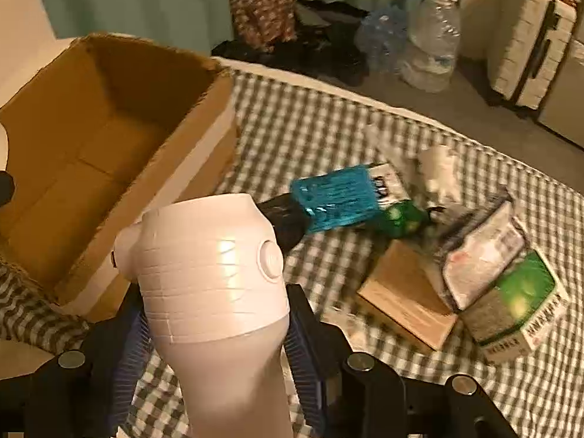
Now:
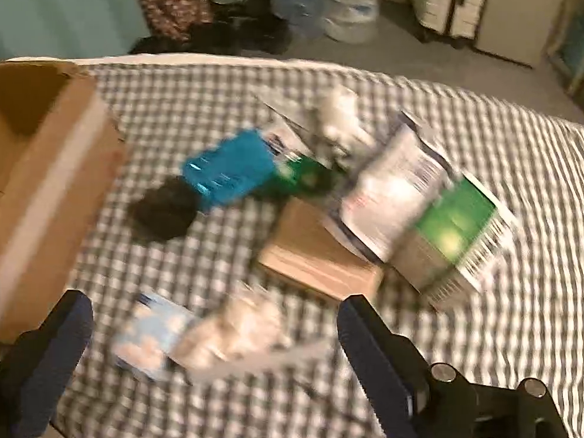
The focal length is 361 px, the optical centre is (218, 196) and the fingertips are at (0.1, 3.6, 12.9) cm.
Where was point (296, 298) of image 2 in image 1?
[378, 330]
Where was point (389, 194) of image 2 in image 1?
[481, 255]
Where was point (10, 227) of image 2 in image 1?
[133, 215]
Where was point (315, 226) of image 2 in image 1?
[412, 269]
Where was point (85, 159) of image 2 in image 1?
[208, 160]
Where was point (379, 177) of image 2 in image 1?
[477, 240]
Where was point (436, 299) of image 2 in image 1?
[491, 353]
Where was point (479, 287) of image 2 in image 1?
[533, 348]
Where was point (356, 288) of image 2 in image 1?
[435, 331]
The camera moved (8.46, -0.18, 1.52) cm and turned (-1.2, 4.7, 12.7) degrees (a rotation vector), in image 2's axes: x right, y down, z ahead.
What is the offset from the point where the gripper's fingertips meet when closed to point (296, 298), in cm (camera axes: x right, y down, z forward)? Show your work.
Same point in image 1: (378, 330)
Lens distortion: too large to triangulate
Depth by eye ≈ 30.9 cm
Right of the camera ≈ 7.1 cm
Down from the camera ≈ 9.1 cm
From the fingertips = (right, down, depth) - fingertips = (7.1, 9.1, 30.9) - (0.1, 3.6, 12.9) = (7.0, 5.5, 18.0) cm
Is that point where the fingertips would close? no
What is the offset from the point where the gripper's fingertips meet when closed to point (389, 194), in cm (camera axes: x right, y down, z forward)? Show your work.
Same point in image 1: (481, 255)
Lens distortion: too large to triangulate
Depth by eye ≈ 26.1 cm
Right of the camera ≈ 13.5 cm
Down from the camera ≈ -0.2 cm
From the fingertips = (right, down, depth) - fingertips = (13.5, -0.2, 26.1) - (0.1, 3.6, 12.9) = (13.4, -3.8, 13.2) cm
Is that point where the fingertips would close? no
